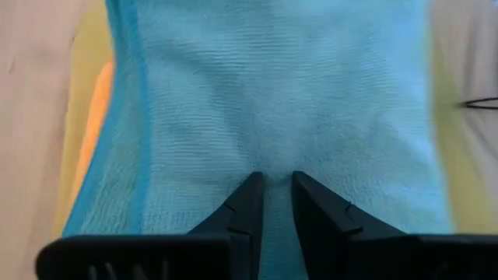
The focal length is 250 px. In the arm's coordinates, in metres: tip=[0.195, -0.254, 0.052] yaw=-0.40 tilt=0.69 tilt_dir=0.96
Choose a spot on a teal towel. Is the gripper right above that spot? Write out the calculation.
Teal towel: pixel (271, 159)
Going straight down, the gripper lands at: (274, 186)
Offset right in the image ≈ 0.000 m
Offset up in the image ≈ 0.013 m
Image right, in the arm's axes = (cos(yaw), sin(yaw)) = (cos(-0.40), sin(-0.40)) = (0.921, -0.389)
Image up, in the arm's axes = (-sin(yaw), cos(yaw)) = (0.389, 0.921)
Move = offset right × image right + offset up × image up = 0.000 × (0.921, -0.389) + 0.013 × (0.389, 0.921) = (0.005, 0.012) m
New position = tip + move = (0.195, -0.254) + (0.005, 0.012) = (0.200, -0.242) m
Length of the move = √(0.005² + 0.012²) = 0.013 m
Lined up (within 0.02 m)? 0.013 < 0.02, so yes
